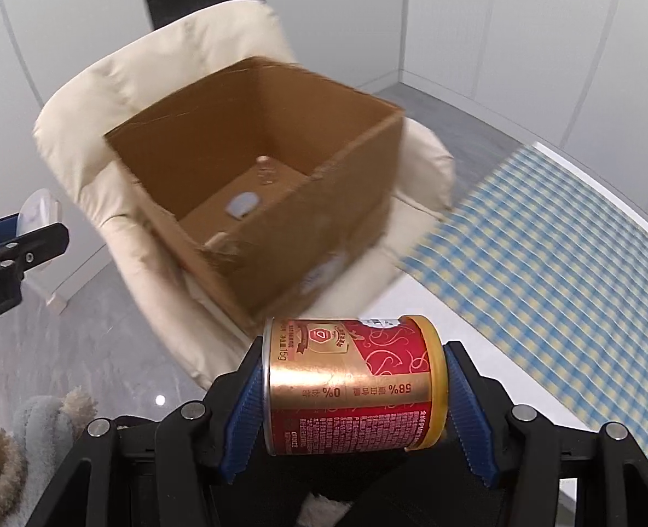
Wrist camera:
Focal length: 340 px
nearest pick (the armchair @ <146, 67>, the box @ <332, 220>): the box
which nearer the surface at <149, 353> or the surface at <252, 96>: the surface at <252, 96>
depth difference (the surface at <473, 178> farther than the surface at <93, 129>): 734 mm
